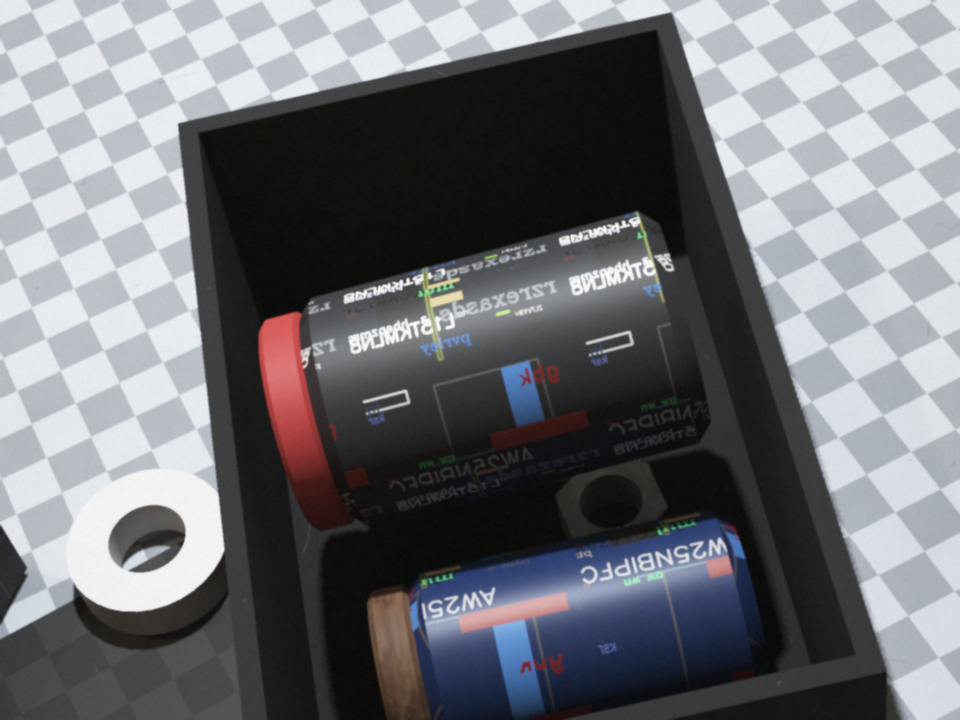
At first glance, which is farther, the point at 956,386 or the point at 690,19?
the point at 690,19

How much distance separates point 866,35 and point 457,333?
1.140 ft

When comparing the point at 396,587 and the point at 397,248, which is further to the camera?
the point at 397,248

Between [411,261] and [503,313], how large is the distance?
0.196 m

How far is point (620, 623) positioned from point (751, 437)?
4.78 inches

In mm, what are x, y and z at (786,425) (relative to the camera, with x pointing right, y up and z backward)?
(103, -22, -705)

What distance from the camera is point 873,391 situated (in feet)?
2.809

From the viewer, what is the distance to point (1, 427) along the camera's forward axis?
0.910 m

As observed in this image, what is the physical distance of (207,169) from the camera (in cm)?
83.1

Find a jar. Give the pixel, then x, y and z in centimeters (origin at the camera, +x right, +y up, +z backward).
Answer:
(571, 625), at (3.1, -9.1, -72.4)

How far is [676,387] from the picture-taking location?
0.716 metres

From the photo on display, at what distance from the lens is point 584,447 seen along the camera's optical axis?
728 mm

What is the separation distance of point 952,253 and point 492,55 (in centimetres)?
21.9

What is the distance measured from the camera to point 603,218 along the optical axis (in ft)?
2.977

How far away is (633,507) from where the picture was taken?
2.733 ft

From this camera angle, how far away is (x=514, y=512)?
2.755 ft

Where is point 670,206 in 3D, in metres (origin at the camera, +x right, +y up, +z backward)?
(0.082, 0.066, -0.908)

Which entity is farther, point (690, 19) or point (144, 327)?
point (690, 19)
